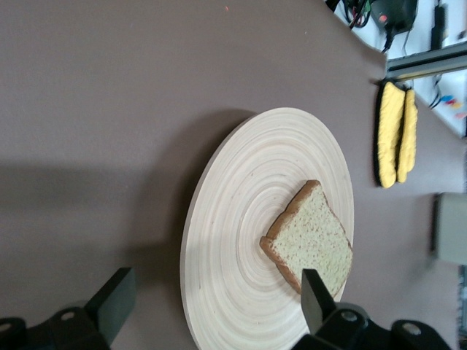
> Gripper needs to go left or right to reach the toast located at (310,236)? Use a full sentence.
With respect to the fingers, the toast located at (310,236) is located on the right.
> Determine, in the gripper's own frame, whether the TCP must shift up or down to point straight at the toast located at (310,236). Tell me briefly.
The gripper should go down.
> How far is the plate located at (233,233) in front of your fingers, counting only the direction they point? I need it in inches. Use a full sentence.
Ignoring sideways offset, the plate located at (233,233) is ahead of the fingertips along the gripper's pointing direction by 5.3 in.
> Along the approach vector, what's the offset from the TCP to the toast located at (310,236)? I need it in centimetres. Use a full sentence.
Moving straight along its axis, the tool tip reaches the level of the toast located at (310,236) after 19.9 cm.
